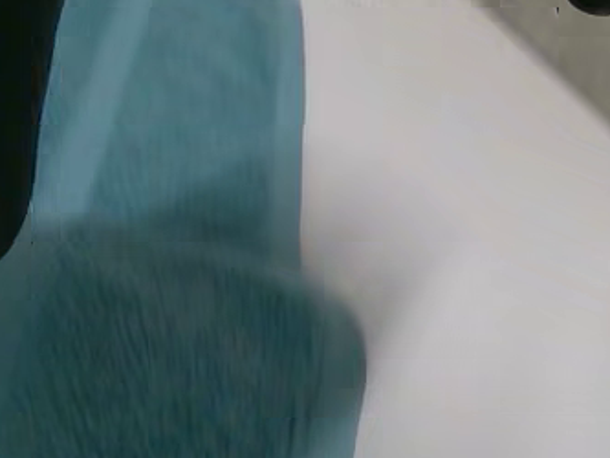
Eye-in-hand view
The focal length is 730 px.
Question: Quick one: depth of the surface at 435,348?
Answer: About 12.6 in

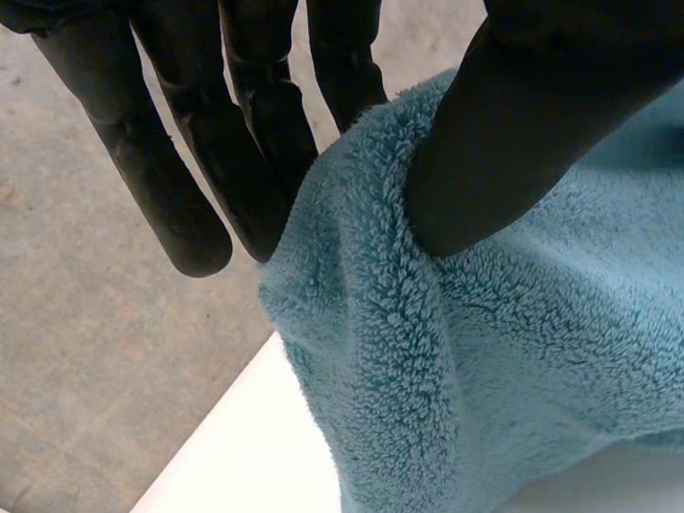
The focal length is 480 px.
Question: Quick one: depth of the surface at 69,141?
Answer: About 24.3 in

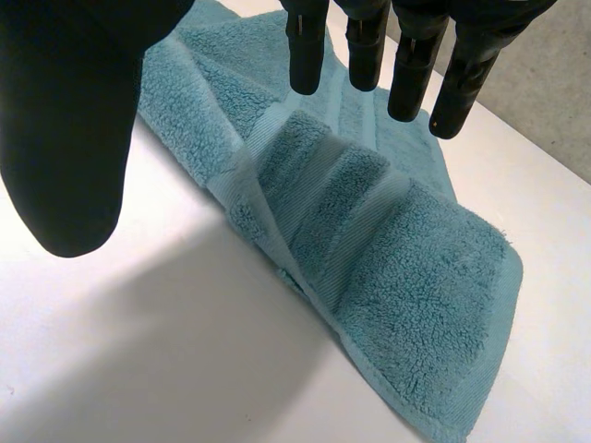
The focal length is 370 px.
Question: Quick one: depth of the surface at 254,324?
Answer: About 6.7 in

